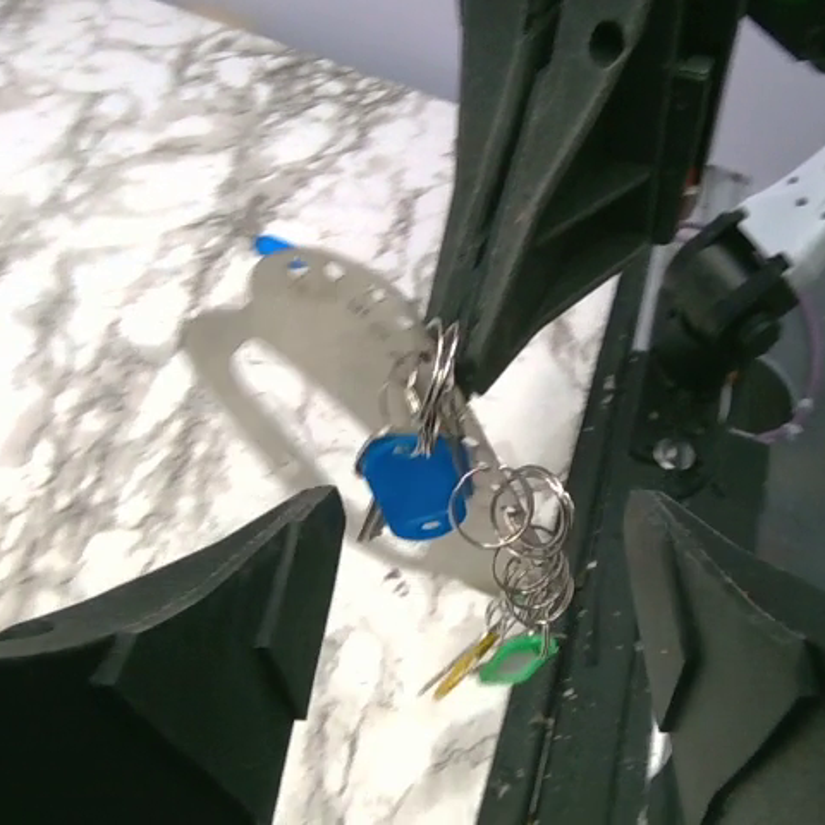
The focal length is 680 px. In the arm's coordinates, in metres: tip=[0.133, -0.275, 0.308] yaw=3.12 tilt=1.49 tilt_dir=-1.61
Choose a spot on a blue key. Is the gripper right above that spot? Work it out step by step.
Blue key: pixel (413, 485)
Going straight down, the gripper lands at: (411, 741)
Gap right in the image ≈ -0.015 m
Gap up in the image ≈ 0.007 m
Image right, in the arm's axes = (cos(yaw), sin(yaw)) = (cos(3.12), sin(3.12)) = (-1.000, 0.022)
Image up, in the arm's axes = (-sin(yaw), cos(yaw)) = (-0.022, -1.000)
Move = gap right * image right + gap up * image up = -0.015 * (-1.000, 0.022) + 0.007 * (-0.022, -1.000) = (0.015, -0.007) m
Target = tip + move = (0.133, -0.275) + (0.015, -0.007) = (0.148, -0.282) m
Distance to move = sqrt(0.015^2 + (-0.007)^2) = 0.017 m
Lined up (within 0.02 m)? 0.017 < 0.02, so yes
